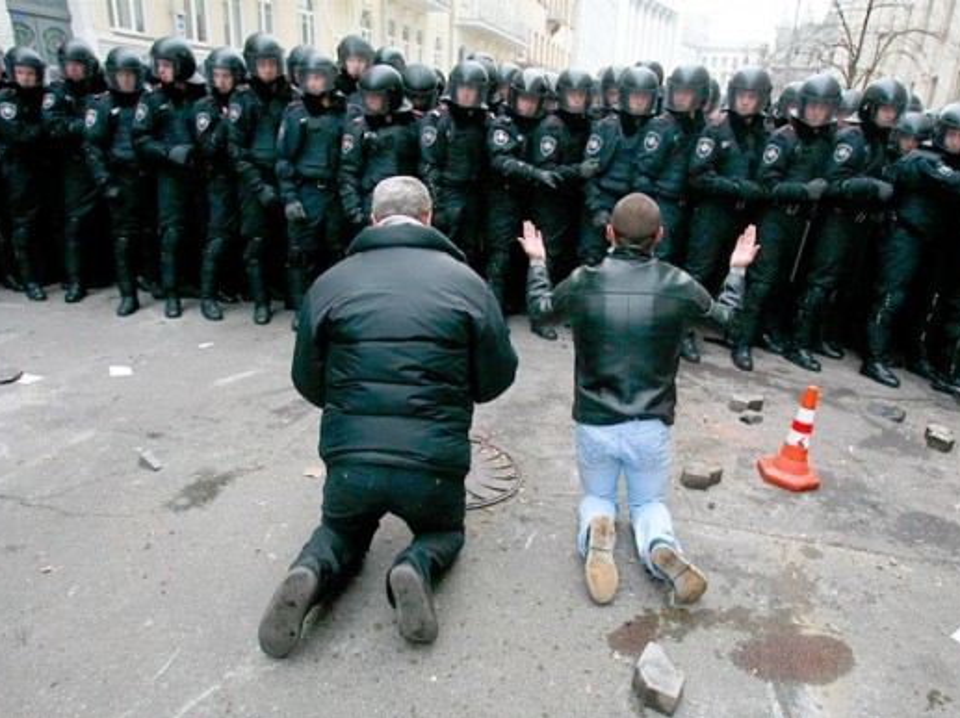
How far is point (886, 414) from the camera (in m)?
5.250
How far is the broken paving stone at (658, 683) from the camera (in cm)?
237.8
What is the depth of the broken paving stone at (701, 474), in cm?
383.6
